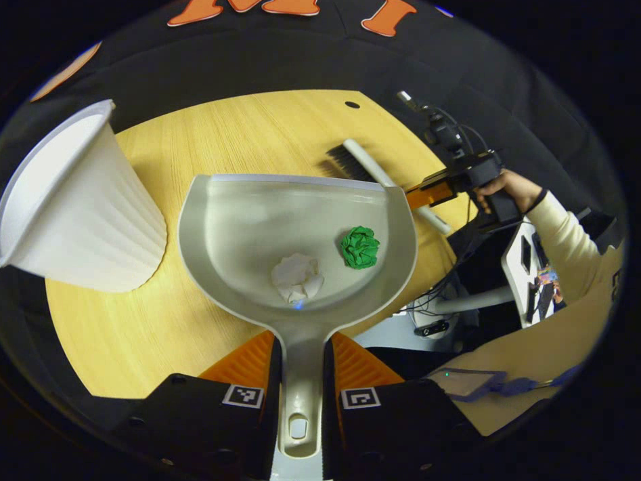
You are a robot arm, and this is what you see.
Is the spot at pixel (208, 229) or is the spot at pixel (392, 150) the farther one from the camera?
the spot at pixel (392, 150)
What is the true 3D distance from the spot at pixel (208, 229) to the spot at pixel (146, 374)? Write numbers in words.
three hundred ten millimetres
Distance of the spot at pixel (435, 273) from the lens? Write numbers in words.
four hundred fourteen millimetres
